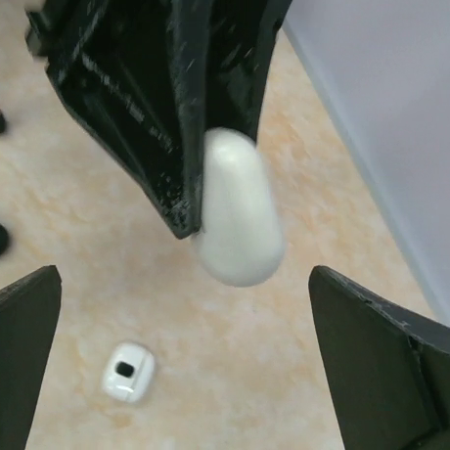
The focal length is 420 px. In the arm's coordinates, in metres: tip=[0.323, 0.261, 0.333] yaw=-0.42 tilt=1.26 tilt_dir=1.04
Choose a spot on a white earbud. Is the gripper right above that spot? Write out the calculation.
White earbud: at (238, 242)
Going straight down, the gripper lands at: (92, 347)
Error right in the picture ~ 0.020 m
Error up in the picture ~ 0.016 m
Picture right, in the arm's axes = (cos(yaw), sin(yaw)) = (cos(-0.42), sin(-0.42)) = (0.913, -0.408)
Picture up, in the arm's axes = (-sin(yaw), cos(yaw)) = (0.408, 0.913)
Move = error right * picture right + error up * picture up = 0.020 * (0.913, -0.408) + 0.016 * (0.408, 0.913) = (0.025, 0.006) m
New position = tip + move = (0.323, 0.261) + (0.025, 0.006) = (0.348, 0.267) m
Distance to move = sqrt(0.025**2 + 0.006**2) = 0.026 m
Lined up (within 0.02 m)? 0.026 >= 0.02, so no
